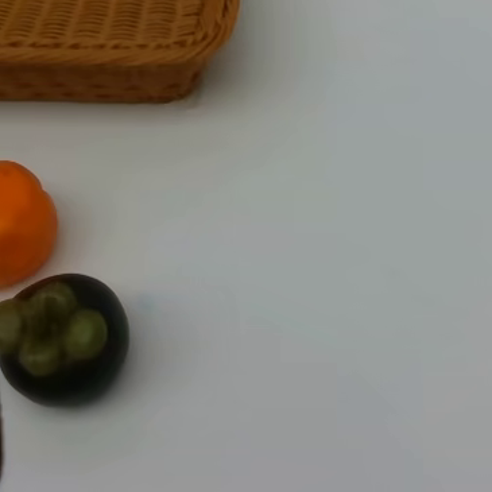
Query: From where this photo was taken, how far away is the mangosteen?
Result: 376 mm
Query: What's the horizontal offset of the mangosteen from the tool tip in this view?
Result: 91 mm to the left
